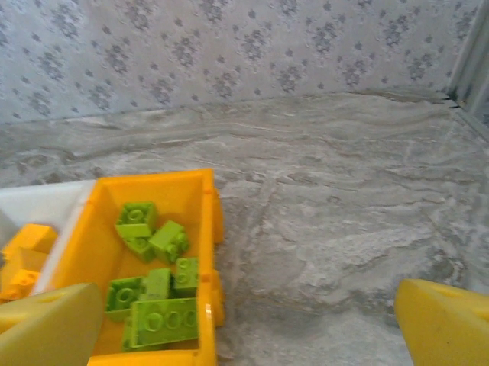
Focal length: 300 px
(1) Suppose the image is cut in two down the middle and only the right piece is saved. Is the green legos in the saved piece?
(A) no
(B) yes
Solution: A
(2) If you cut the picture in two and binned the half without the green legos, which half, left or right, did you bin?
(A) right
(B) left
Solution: A
